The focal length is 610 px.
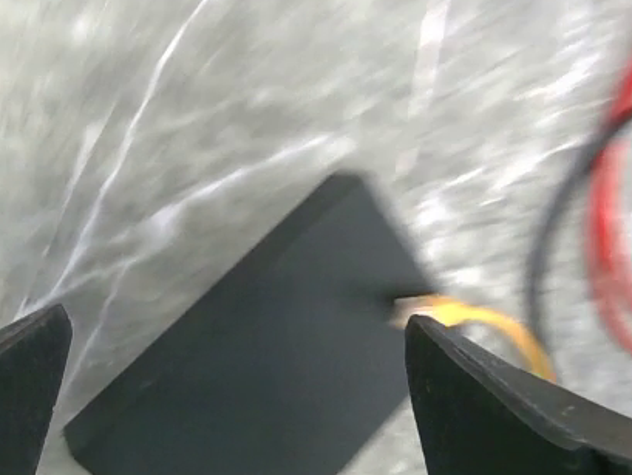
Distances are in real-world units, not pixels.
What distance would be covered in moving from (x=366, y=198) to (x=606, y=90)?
0.190 metres

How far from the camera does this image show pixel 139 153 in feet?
0.760

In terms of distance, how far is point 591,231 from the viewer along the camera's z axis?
370mm

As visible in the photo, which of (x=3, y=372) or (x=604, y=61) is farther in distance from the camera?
(x=604, y=61)

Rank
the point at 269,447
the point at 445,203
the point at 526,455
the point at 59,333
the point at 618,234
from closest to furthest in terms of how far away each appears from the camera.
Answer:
the point at 526,455 < the point at 59,333 < the point at 269,447 < the point at 445,203 < the point at 618,234

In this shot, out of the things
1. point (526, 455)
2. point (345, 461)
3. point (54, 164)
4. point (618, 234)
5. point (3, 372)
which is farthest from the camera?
point (618, 234)

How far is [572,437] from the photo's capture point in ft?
0.257

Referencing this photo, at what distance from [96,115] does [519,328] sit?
0.824 ft

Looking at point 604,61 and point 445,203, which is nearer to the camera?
point 445,203

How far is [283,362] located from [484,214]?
14.3cm

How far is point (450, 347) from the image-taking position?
12.0 centimetres

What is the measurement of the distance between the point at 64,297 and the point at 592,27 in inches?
12.22

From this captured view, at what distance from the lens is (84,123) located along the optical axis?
220mm

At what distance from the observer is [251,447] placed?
24.3 centimetres

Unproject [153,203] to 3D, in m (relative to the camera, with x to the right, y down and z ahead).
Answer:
(-0.065, -0.014, 0.237)

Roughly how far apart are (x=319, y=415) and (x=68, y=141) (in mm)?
151

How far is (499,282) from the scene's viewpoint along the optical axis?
13.30 inches

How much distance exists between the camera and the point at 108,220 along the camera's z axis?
229 millimetres

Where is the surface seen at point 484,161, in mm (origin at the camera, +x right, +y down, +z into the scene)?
(86, -39, 321)

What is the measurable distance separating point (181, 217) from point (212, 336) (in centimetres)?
5.1

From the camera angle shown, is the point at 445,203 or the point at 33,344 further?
the point at 445,203

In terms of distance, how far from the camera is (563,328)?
1.210 feet

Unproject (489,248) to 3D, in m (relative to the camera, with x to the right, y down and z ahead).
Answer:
(0.091, 0.006, 0.331)
